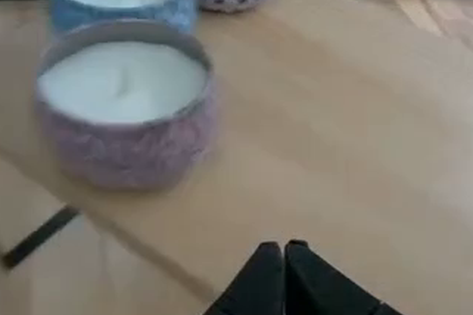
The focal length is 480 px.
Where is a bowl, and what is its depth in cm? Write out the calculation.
Position in the image: (136, 155)
Opposite edges: (37, 114), (215, 96)
Size in the image = sqrt((215 - 37)^2 + (114 - 96)^2) = 179 px
Real size: about 5.6 cm
Distance from the camera = focal length * real size / size in the image = 480 * 5.6 / 179 = 15.0 cm
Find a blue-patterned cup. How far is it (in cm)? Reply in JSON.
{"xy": [74, 12], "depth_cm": 18.0}
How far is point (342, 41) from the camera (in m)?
0.243
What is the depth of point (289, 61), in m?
0.228
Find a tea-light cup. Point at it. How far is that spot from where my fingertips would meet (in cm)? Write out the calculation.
Where the fingertips would meet: pixel (293, 270), depth: about 10.9 cm
Tea-light cup: pixel (125, 100), depth: about 15.2 cm
Forward = object depth - fingertip depth = 15.2 - 10.9 = 4.3 cm
Right of the fingertips: about -4.9 cm
Down from the fingertips: about -4.6 cm
Total distance = sqrt(forward^2 + right^2 + down^2) = sqrt(4.3^2 + (-4.9)^2 + (-4.6)^2) = 8.0 cm
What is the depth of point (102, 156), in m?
0.149
